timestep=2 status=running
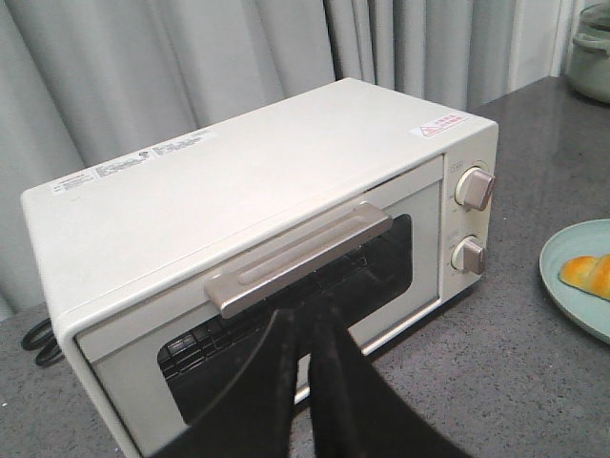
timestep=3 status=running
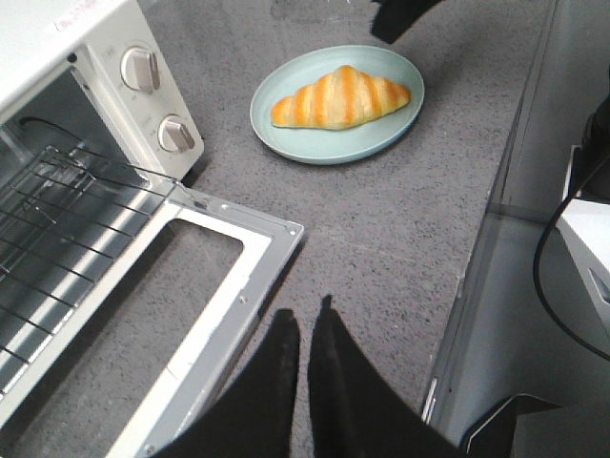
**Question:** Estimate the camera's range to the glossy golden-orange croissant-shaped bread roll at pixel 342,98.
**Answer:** 506 millimetres

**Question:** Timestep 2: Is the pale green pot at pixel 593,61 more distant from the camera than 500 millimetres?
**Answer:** yep

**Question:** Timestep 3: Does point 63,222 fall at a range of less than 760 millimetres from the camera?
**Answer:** yep

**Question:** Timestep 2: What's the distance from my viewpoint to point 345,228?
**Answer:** 318 millimetres

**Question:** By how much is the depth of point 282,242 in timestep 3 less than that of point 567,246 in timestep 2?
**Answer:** 125 millimetres

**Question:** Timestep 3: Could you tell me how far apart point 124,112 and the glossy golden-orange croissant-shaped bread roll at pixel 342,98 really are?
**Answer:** 223 millimetres

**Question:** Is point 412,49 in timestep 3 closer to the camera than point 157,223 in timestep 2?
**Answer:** nope

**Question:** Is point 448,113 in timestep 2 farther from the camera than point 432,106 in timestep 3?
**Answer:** nope

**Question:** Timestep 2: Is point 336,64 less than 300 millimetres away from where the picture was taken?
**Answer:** nope

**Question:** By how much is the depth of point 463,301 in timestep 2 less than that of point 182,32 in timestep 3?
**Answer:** 243 millimetres

